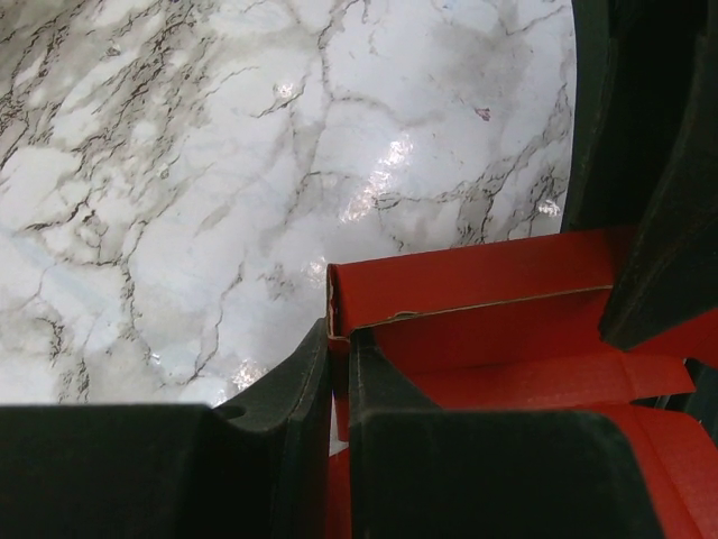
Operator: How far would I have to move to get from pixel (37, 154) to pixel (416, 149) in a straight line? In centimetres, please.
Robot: 17.4 centimetres.
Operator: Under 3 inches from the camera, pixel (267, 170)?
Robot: No.
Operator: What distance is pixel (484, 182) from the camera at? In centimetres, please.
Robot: 20.9 centimetres.
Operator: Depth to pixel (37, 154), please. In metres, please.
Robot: 0.197 metres.
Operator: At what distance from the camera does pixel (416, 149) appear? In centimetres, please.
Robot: 21.1 centimetres.
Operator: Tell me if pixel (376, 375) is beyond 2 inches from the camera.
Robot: Yes.
